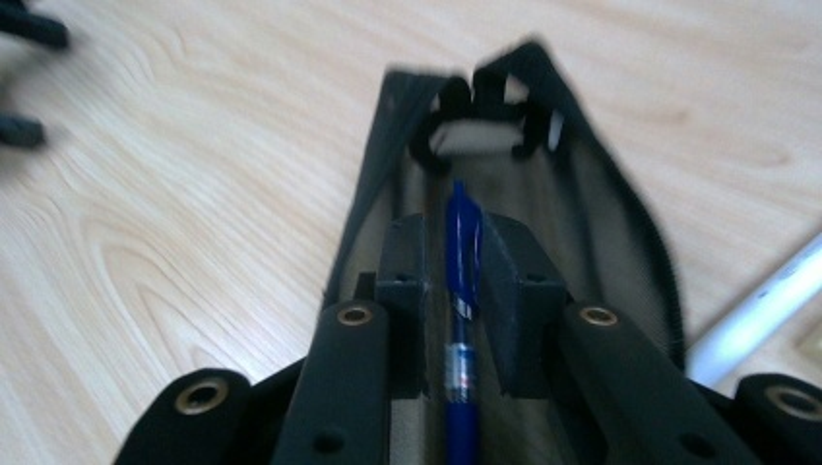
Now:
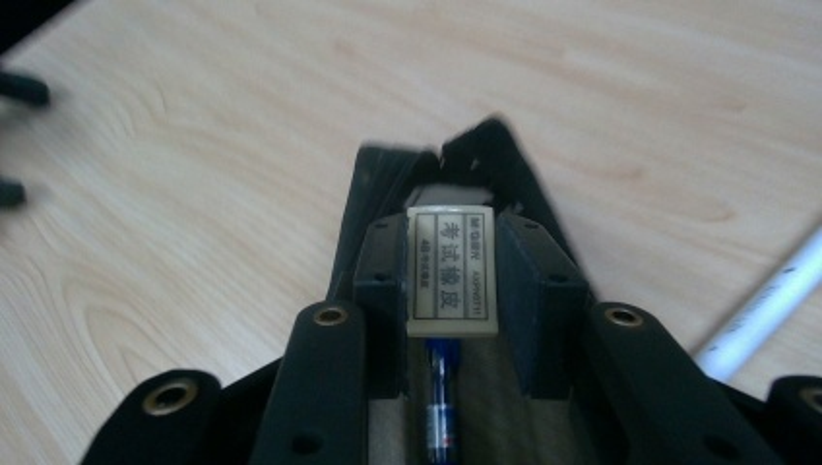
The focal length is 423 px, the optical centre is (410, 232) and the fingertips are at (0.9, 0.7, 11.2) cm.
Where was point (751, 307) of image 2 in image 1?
[807, 253]
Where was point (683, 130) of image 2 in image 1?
[735, 71]
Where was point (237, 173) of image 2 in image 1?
[256, 115]
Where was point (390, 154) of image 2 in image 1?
[417, 78]
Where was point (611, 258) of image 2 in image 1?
[650, 202]
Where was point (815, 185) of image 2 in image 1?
out of view
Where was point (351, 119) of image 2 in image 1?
[375, 61]
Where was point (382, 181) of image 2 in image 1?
[407, 106]
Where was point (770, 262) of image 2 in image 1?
out of view
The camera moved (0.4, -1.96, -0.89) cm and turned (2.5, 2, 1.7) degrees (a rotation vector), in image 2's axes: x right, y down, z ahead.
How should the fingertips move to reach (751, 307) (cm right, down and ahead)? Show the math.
Match in image 1: (807, 253)
Lens distortion: small
With the camera's turn undone = (807, 253) rotated by (-2.5, -2, -1.7) degrees = (782, 259)
Parallax in y = 259 − 307 = -48 px
Pixels from centre = 259 − 232 = 27 px
Depth = (focal length × move down − pixels from centre × move ahead) / parallax = (423 × (-1.96) − 27 × (-0.89)) / (-48) = (-829.08 − (-24.03)) / (-48) = -805.05 / (-48) = 16.8 cm
Right of the camera ≈ 13.7 cm
Down from the camera ≈ 3.0 cm
From the fingertips = (right, down, depth) − fingertips = (13.7, 3.0, 16.8) − (0.9, 0.7, 11.2) = (12.8, 2.3, 5.6) cm
Would the fingertips close on that exact spot? no
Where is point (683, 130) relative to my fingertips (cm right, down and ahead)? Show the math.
Match in image 1: (735, 71)
Lens distortion: small
With the camera's turn undone = (735, 71) rotated by (-2.5, -2, -1.7) degrees = (703, 87)
Parallax in y = 87 − 130 = -43 px
Pixels from centre = 87 − 232 = -145 px
Depth = (focal length × move down − pixels from centre × move ahead) / parallax = (423 × (-1.96) − (-145) × (-0.89)) / (-43) = (-829.08 − 129.05) / (-43) = -958.13 / (-43) = 22.3 cm
Right of the camera ≈ 14.6 cm
Down from the camera ≈ -5.4 cm
From the fingertips = (right, down, depth) − fingertips = (14.6, -5.4, 22.3) − (0.9, 0.7, 11.2) = (13.7, -6.1, 11.1) cm
Would the fingertips close on that exact spot? no
